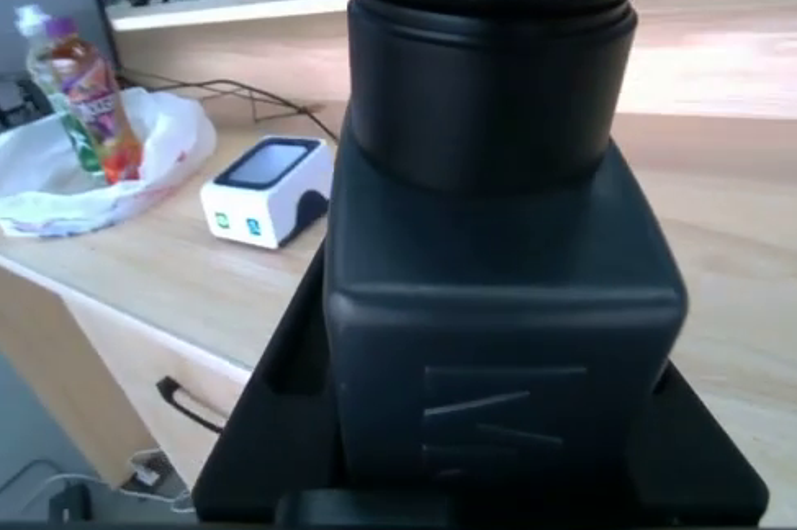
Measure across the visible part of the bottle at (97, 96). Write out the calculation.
Real size ≈ 6.0 cm
Endpoints: (70, 111), (116, 86)
Apparent size = √((116 − 70)² + (111 − 86)²) = 52 px
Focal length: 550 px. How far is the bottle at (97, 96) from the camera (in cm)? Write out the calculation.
Depth = focal length × real size / apparent size = 550 × 6.0 / 52 = 63.5 cm
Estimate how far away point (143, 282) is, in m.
0.520
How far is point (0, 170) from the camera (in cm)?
73.4
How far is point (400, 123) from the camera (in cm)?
6.4
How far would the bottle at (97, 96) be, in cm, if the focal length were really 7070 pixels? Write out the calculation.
Depth = focal length × real size / apparent size = 7070 × 6.0 / 52 = 815.8 cm
